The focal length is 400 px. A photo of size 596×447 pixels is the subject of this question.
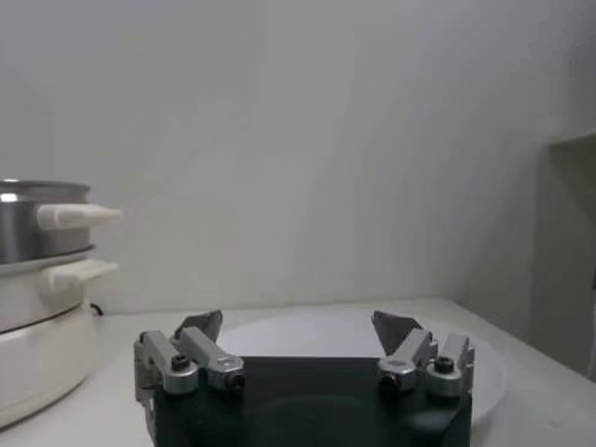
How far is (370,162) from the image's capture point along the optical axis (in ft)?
2.434

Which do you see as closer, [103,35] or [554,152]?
[103,35]

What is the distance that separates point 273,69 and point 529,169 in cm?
51.4

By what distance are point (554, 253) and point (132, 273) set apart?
2.629ft

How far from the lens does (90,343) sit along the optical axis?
436 millimetres

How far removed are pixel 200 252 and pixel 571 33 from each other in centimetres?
79.5

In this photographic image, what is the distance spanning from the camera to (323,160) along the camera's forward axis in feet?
2.412

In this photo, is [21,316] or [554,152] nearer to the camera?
[21,316]

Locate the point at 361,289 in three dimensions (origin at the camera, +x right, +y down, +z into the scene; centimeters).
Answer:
(11.8, 12.5, 75.7)

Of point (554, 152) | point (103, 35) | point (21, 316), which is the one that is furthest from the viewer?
point (554, 152)

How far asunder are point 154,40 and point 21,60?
0.244 meters

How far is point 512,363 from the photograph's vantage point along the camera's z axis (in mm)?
452

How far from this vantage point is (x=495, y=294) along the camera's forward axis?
778mm

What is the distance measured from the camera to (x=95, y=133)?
70.4cm

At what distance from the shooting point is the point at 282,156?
2.391ft

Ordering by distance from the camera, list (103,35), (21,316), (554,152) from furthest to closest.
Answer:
(554,152) → (103,35) → (21,316)

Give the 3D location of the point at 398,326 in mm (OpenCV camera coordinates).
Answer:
(50, 51, 200)

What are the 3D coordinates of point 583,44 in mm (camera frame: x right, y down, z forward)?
(528, -332, 757)

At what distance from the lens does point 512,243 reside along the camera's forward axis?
30.46 inches

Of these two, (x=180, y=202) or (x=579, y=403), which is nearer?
(x=579, y=403)

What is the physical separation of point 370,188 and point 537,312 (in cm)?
40.8

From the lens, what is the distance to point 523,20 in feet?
2.445

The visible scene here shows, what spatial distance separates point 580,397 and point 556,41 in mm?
662
